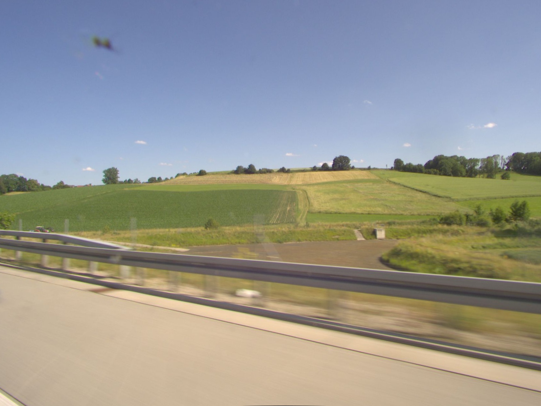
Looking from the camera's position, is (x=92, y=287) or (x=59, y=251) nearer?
(x=92, y=287)

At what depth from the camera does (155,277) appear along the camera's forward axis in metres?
7.65

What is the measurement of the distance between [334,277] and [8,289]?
3748 cm

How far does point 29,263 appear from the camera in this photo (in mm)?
9788

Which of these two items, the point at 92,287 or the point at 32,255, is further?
the point at 32,255

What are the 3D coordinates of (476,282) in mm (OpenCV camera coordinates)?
(20057, 7443, 31455)

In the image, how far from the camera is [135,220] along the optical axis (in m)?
10.8

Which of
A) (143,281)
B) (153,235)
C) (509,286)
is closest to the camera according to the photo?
(143,281)

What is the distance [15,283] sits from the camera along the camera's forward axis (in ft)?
23.9

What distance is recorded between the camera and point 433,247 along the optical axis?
154 feet

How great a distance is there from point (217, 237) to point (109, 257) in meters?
73.7

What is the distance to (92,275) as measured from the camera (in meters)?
8.01

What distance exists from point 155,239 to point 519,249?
2820 inches

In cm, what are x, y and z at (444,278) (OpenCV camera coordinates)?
(1923, 795, 3575)

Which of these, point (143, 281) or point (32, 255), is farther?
point (32, 255)

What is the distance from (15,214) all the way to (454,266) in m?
43.2

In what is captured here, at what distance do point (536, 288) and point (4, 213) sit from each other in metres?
42.3

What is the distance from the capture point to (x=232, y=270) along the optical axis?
17.7 ft

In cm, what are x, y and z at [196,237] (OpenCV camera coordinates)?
(-1751, 795, 7926)

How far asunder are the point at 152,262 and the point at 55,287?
221cm

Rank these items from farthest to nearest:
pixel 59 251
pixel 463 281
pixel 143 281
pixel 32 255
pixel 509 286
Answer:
pixel 463 281, pixel 509 286, pixel 32 255, pixel 59 251, pixel 143 281

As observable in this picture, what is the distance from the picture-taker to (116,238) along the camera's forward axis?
253ft

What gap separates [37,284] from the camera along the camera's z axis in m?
7.21
